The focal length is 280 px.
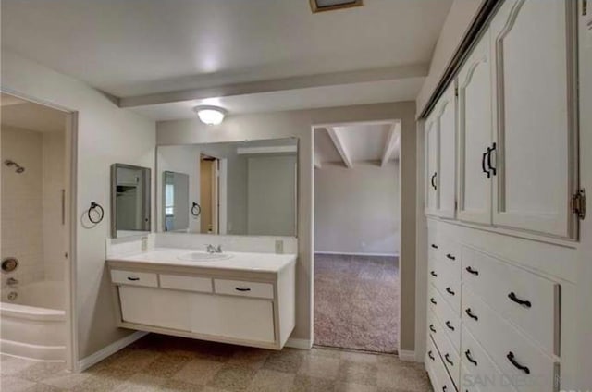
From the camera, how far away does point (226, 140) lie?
2895 mm

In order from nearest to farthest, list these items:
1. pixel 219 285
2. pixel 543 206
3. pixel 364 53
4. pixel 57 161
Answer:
1. pixel 543 206
2. pixel 364 53
3. pixel 219 285
4. pixel 57 161

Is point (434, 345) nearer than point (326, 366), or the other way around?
point (434, 345)

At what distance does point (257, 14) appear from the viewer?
1.49 metres

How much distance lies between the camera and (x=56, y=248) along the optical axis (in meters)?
3.46

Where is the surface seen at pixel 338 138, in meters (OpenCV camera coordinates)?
(0.60, -0.82, 4.00)

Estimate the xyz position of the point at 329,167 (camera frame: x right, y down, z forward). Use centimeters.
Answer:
(88, -74, 733)

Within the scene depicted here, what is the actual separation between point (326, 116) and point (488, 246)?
183cm

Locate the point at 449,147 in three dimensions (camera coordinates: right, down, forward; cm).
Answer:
(88, -28, 162)

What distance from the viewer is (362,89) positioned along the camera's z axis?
2207mm

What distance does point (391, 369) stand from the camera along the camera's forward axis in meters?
2.29

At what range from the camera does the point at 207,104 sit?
2.53m

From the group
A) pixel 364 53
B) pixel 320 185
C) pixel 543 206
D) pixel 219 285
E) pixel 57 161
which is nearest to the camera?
pixel 543 206

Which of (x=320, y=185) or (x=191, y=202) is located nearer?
(x=191, y=202)

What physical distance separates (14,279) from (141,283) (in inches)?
78.8

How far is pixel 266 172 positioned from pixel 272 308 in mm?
1277

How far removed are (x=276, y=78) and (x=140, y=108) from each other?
1.40 m

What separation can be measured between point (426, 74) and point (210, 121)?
73.0 inches

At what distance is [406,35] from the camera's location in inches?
66.0

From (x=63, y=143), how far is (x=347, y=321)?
401cm

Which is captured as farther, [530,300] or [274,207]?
[274,207]

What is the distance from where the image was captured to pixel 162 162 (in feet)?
10.2

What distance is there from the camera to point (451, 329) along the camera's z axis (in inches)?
60.7
